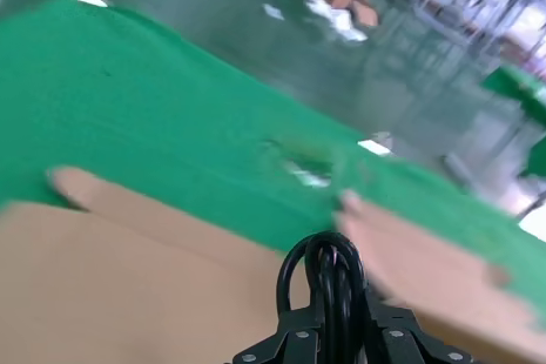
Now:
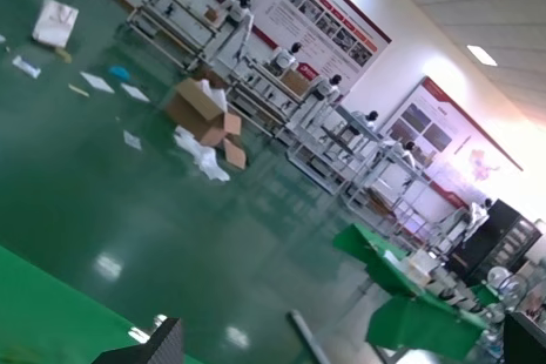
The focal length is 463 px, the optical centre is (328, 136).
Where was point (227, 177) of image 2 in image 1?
[363, 37]
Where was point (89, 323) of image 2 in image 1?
[337, 134]
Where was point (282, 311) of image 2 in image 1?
[435, 155]
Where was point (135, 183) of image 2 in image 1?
[285, 50]
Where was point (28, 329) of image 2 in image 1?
[302, 136]
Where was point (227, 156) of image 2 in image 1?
[358, 17]
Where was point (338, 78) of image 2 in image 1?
out of view
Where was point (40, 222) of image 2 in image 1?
hidden
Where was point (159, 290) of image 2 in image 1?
hidden
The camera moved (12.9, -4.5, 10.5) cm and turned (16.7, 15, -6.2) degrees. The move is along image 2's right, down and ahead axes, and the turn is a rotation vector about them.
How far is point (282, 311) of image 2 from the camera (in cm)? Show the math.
In image 1: (435, 155)
Lens distortion: small
With the camera's turn undone = (435, 155) rotated by (-16.7, -15, 6.2) degrees = (304, 300)
Disparity in x = 304 - 282 = 22 px
Pixels from centre = 304 - 328 = -24 px
Depth = (focal length × move right - pixels from centre × move ahead) / disparity = (463 × 12.9 - (-24) × 10.5) / 22 = (5972.7 - (-252)) / 22 = 6224.7 / 22 = 282.9 cm
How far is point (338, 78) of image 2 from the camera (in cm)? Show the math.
In image 1: out of view, so can't triangulate
Depth ≈ 802.5 cm
